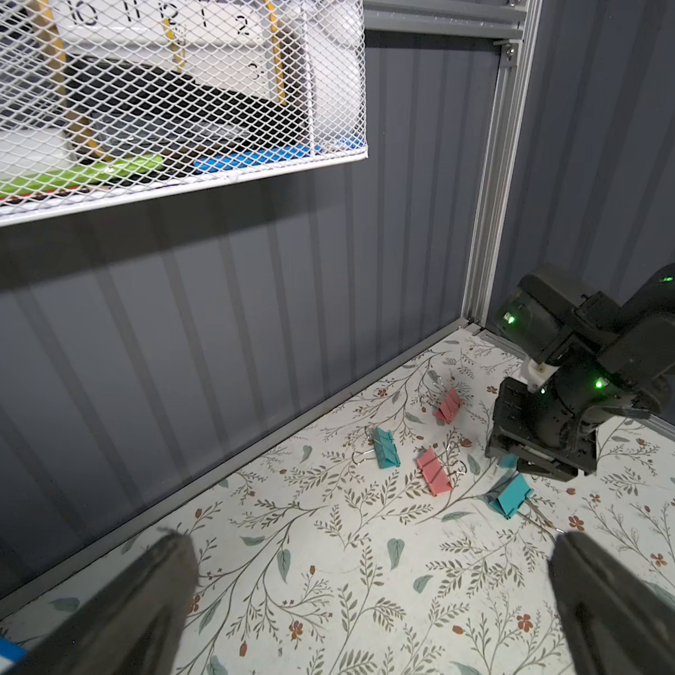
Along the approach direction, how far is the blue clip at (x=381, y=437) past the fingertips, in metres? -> 0.331
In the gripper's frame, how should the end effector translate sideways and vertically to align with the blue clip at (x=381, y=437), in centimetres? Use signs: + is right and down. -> +1.8, +25.2
